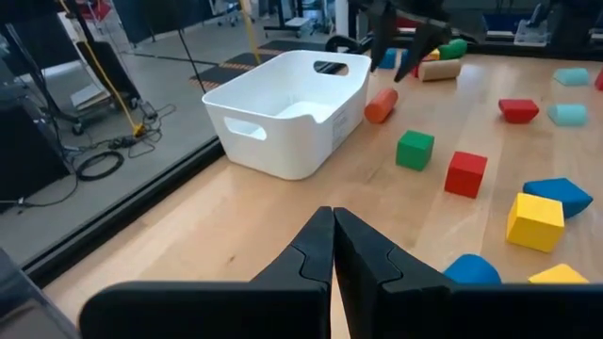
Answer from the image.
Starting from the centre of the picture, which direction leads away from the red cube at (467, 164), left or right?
Left
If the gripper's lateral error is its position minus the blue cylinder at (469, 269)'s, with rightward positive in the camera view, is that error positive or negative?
Negative
